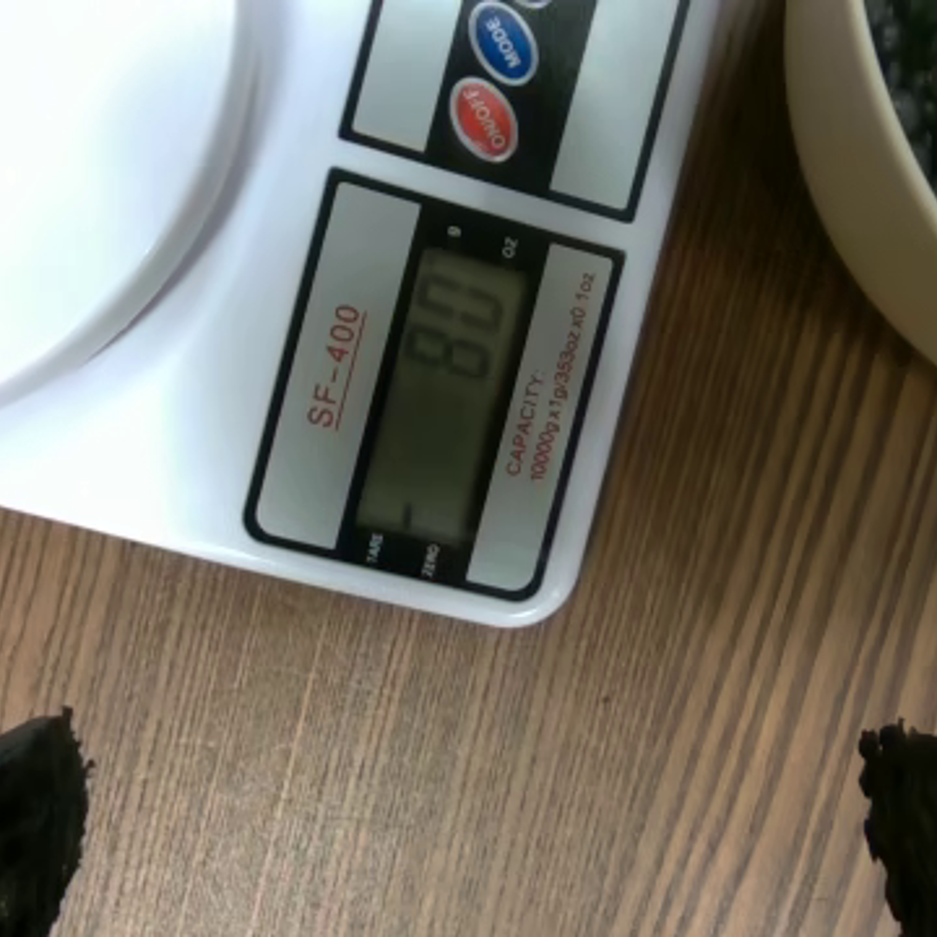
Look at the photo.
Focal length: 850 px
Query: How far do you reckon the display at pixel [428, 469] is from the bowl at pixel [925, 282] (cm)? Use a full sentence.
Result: The real-world distance between the display at pixel [428, 469] and the bowl at pixel [925, 282] is approximately 8.6 cm.
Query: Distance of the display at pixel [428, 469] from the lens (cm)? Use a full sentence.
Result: Along the camera's viewing axis, the display at pixel [428, 469] is 15.4 cm out.
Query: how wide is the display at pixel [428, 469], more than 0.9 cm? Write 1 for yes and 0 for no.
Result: 1
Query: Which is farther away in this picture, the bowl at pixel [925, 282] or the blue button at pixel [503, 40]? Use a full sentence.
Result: For the bowl at pixel [925, 282] versus the blue button at pixel [503, 40], the deeper object is the blue button.
